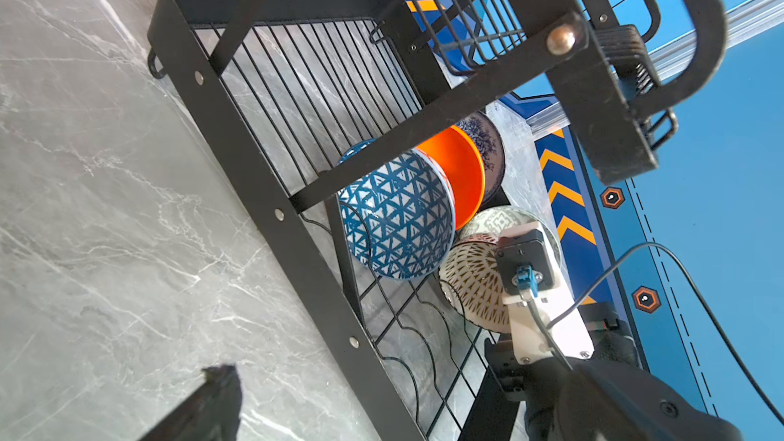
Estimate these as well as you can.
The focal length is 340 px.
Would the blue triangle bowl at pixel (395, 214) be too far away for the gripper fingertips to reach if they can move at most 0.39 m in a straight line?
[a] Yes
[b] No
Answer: [b] No
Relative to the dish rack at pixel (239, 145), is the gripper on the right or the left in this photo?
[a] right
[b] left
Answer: [a] right
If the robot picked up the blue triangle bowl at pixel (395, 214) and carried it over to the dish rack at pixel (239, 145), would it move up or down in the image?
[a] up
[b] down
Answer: [a] up
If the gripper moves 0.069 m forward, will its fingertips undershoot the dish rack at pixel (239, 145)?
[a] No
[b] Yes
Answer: [b] Yes
